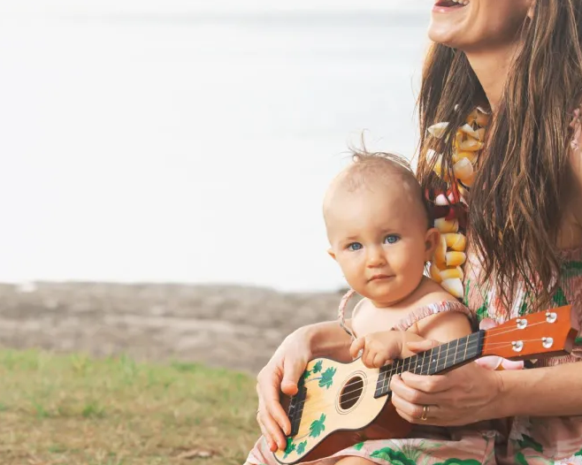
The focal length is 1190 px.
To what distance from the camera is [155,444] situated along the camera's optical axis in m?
5.02

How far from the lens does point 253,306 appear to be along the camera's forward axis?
1134 centimetres

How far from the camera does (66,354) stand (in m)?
7.98

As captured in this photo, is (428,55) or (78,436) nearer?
(428,55)

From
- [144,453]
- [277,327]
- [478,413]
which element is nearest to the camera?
[478,413]

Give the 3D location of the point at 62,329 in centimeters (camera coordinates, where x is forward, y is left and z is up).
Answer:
(995, 193, -82)

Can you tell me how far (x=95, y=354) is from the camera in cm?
898

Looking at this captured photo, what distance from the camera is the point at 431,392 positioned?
8.50ft

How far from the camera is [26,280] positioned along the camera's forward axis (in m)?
12.9

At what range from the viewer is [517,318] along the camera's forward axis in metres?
2.70

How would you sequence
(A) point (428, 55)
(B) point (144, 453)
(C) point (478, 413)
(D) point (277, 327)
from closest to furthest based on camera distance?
(C) point (478, 413) → (A) point (428, 55) → (B) point (144, 453) → (D) point (277, 327)

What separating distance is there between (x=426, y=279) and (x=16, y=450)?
2.43 m

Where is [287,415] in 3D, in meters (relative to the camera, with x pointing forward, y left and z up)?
(3.05, 0.01, -0.47)

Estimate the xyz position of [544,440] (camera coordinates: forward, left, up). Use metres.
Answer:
(2.84, -0.60, -0.49)

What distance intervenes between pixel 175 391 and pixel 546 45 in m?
3.79

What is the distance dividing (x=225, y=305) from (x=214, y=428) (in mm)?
5988

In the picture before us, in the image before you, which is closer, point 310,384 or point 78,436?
point 310,384

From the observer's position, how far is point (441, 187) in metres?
3.05

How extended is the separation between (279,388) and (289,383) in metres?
0.06

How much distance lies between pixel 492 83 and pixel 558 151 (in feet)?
1.05

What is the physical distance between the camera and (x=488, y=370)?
2650 mm

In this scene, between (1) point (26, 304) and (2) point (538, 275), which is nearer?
(2) point (538, 275)

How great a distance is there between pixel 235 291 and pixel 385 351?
9.72m
